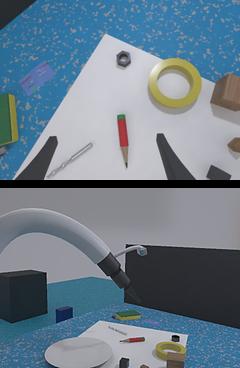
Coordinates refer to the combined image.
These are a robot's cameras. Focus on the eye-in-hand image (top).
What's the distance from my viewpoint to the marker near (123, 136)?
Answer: ~12.8in
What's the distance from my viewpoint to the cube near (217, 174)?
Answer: ~11.2in
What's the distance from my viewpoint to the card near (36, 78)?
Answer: ~15.7in
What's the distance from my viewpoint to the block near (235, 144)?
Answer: ~11.6in
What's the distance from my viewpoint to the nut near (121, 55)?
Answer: ~15.0in
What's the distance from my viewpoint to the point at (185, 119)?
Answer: ~13.3in
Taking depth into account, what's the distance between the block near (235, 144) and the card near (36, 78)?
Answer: ~18.0in
